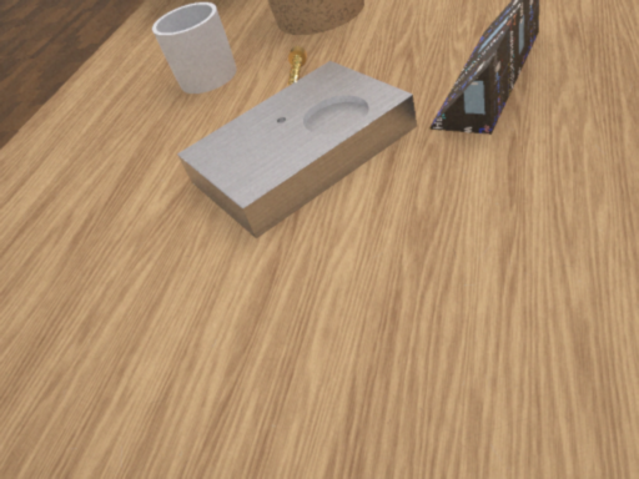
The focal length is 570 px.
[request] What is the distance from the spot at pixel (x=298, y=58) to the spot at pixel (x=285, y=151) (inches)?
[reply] about 5.9 inches
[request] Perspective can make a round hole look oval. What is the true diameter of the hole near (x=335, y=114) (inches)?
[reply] about 1.7 inches
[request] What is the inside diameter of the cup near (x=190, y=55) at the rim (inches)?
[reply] about 1.9 inches
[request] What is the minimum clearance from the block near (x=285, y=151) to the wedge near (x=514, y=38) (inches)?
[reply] about 0.3 inches
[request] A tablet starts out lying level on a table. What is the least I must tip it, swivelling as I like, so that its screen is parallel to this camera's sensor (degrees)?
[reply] about 47°
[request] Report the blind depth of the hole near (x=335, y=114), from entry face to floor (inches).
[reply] about 0.2 inches
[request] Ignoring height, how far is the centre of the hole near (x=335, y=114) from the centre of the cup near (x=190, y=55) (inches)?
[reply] about 7.3 inches
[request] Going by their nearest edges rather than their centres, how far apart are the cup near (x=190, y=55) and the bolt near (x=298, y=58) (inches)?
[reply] about 2.0 inches
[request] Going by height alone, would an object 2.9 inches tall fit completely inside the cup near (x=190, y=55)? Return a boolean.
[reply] false
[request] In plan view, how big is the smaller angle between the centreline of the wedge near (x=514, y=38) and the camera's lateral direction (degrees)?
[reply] about 63°
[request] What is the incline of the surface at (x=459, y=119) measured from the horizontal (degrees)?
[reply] about 90°
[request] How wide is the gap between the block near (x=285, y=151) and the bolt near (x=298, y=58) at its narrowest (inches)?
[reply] about 0.9 inches
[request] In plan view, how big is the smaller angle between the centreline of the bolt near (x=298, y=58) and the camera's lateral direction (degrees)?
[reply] about 86°
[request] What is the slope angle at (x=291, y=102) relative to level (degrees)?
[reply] about 0°
